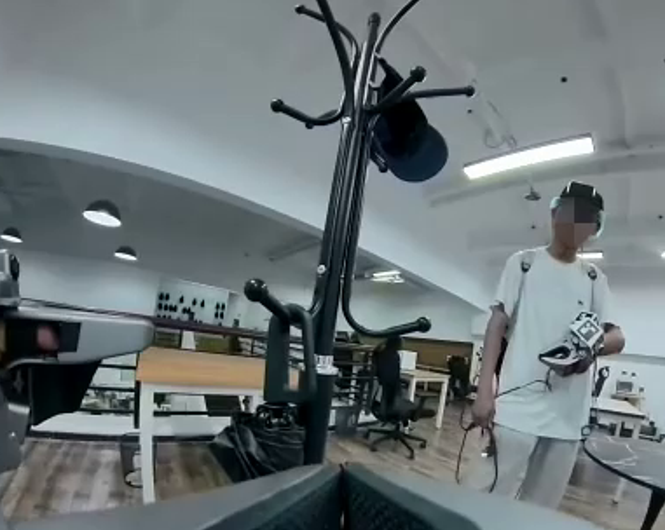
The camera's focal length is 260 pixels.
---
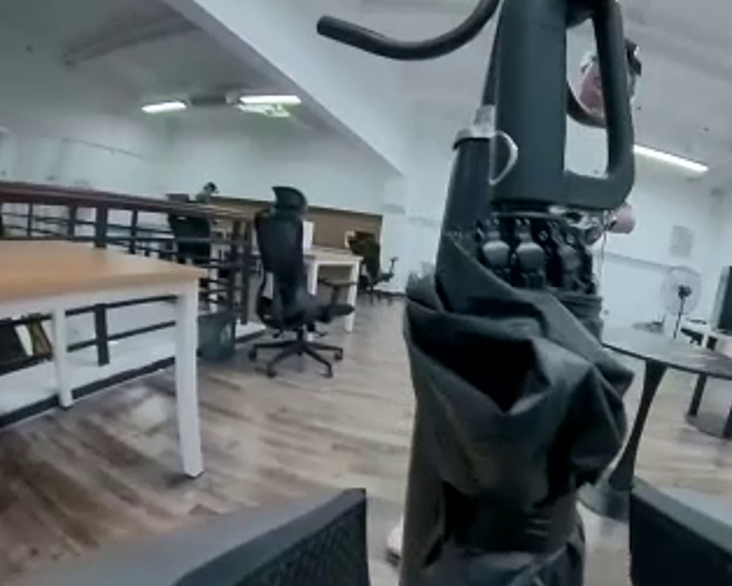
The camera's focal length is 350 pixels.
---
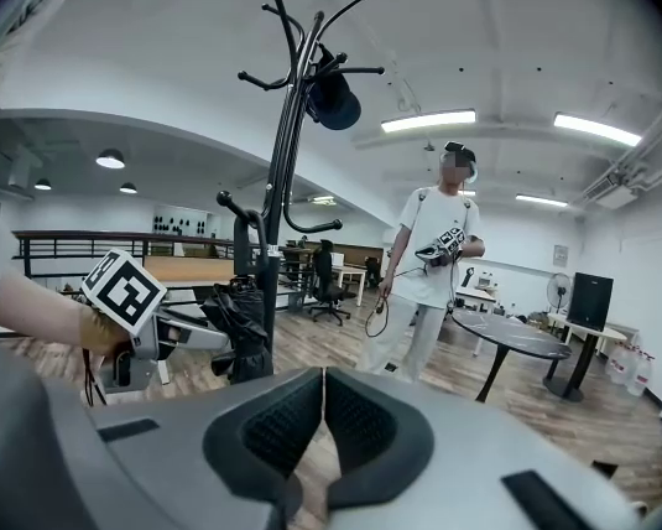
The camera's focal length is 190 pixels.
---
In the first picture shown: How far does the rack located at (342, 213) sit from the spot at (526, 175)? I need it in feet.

Close to 12.3 ft.

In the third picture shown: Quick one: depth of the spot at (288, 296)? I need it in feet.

Maybe 10.1 ft.

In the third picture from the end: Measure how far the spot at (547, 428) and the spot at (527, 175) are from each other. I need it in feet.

Estimated: 11.1 ft.

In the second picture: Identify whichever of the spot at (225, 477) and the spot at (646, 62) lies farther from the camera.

That would be the spot at (646, 62).

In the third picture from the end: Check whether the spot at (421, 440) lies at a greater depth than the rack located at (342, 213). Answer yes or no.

Yes

